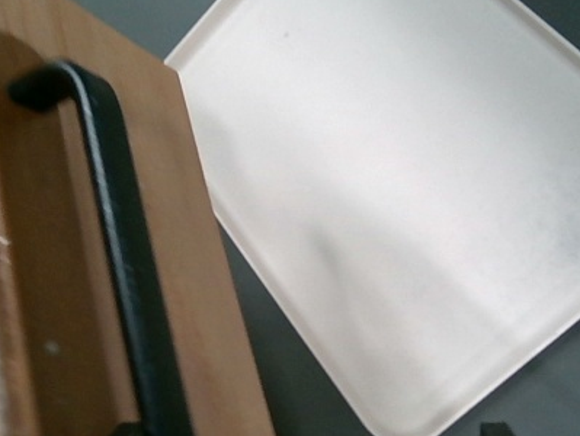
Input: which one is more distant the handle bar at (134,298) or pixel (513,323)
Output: Pixel (513,323).
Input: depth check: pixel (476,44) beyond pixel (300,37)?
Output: Nope.
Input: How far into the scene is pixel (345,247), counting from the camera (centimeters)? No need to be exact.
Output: 42 centimeters.
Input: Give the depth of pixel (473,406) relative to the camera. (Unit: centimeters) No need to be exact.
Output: 36 centimeters.
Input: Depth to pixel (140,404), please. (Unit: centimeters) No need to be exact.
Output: 15 centimeters.
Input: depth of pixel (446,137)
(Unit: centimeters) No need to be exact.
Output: 39 centimeters.
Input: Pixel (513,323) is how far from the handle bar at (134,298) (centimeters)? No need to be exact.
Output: 27 centimeters.
